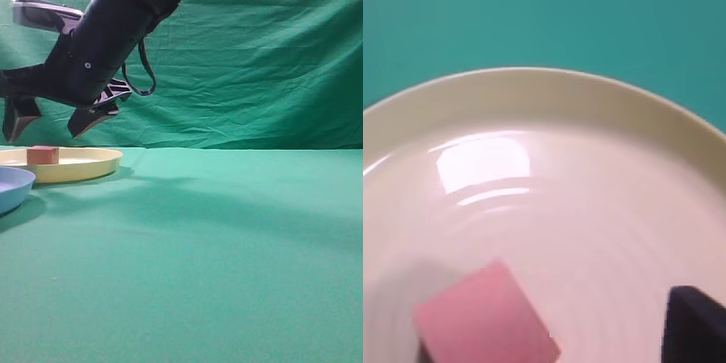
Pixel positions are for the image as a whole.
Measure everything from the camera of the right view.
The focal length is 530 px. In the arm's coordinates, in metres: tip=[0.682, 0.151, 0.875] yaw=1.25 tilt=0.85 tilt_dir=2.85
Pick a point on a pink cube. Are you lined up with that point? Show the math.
Pink cube: at (484, 336)
Spot straight below the gripper: (480, 295)
Offset right in the image ≈ 0.001 m
Offset up in the image ≈ -0.011 m
Image right, in the arm's axes = (cos(yaw), sin(yaw)) = (cos(1.25), sin(1.25)) = (0.315, 0.949)
Image up, in the arm's axes = (-sin(yaw), cos(yaw)) = (-0.949, 0.315)
Move = offset right × image right + offset up × image up = 0.001 × (0.315, 0.949) + (-0.011) × (-0.949, 0.315) = (0.011, -0.003) m
New position = tip + move = (0.682, 0.151) + (0.011, -0.003) = (0.693, 0.148) m
Distance to move = √(0.011² + (-0.003)²) = 0.011 m
Lined up (within 0.02 m)? 0.011 < 0.02, so yes
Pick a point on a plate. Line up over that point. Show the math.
Plate: at (622, 139)
Spot straight below the gripper: (480, 295)
Offset right in the image ≈ 0.055 m
Offset up in the image ≈ 0.065 m
Image right, in the arm's axes = (cos(yaw), sin(yaw)) = (cos(1.25), sin(1.25)) = (0.315, 0.949)
Image up, in the arm's axes = (-sin(yaw), cos(yaw)) = (-0.949, 0.315)
Move = offset right × image right + offset up × image up = 0.055 × (0.315, 0.949) + 0.065 × (-0.949, 0.315) = (-0.044, 0.073) m
New position = tip + move = (0.682, 0.151) + (-0.044, 0.073) = (0.638, 0.224) m
Distance to move = √((-0.044)² + 0.073²) = 0.085 m
Lined up before the move (within 0.02 m)? 0.085 ≥ 0.02, so no
